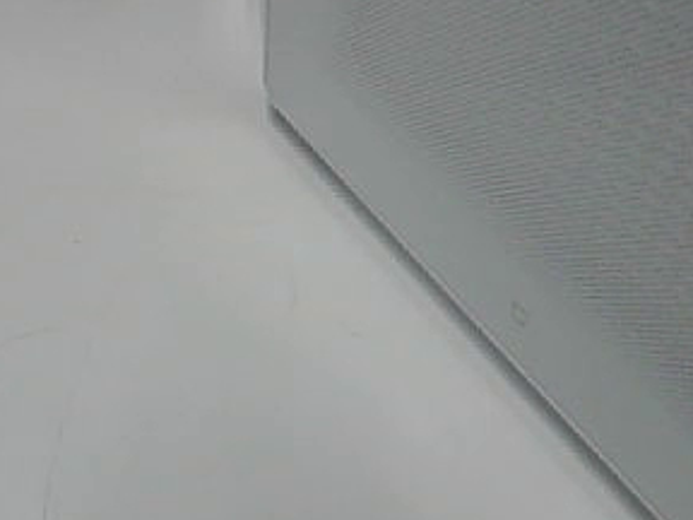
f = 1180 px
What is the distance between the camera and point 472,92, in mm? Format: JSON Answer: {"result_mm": 412}
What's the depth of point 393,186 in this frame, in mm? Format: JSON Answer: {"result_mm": 485}
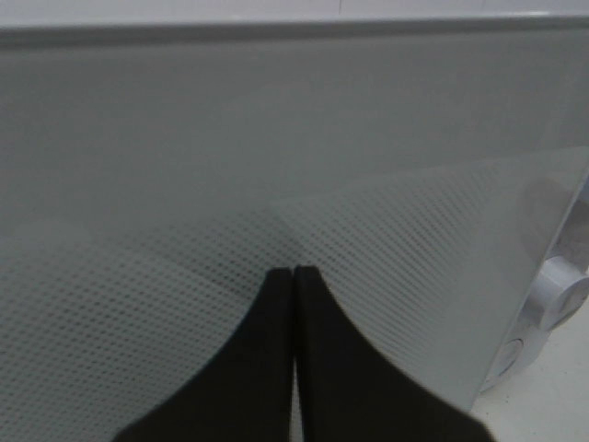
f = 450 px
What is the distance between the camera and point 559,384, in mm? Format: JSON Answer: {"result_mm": 320}
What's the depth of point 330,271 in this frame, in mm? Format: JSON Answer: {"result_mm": 133}
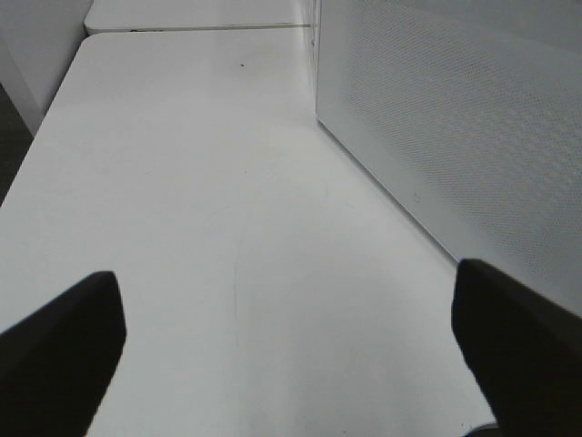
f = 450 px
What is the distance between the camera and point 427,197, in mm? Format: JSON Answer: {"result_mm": 408}
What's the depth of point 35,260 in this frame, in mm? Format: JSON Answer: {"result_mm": 430}
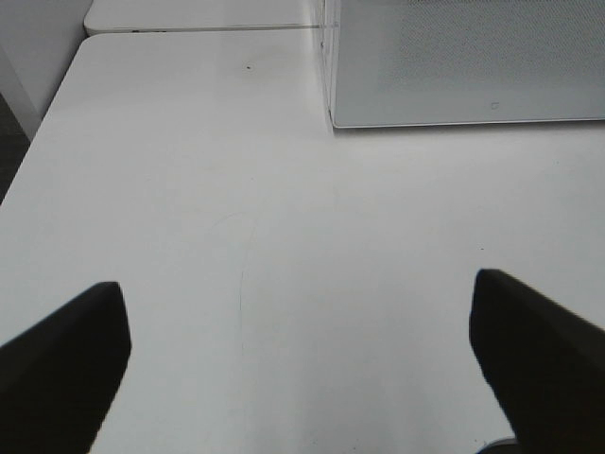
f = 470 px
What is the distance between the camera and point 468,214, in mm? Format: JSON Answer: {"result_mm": 460}
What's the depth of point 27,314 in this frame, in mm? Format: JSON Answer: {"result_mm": 399}
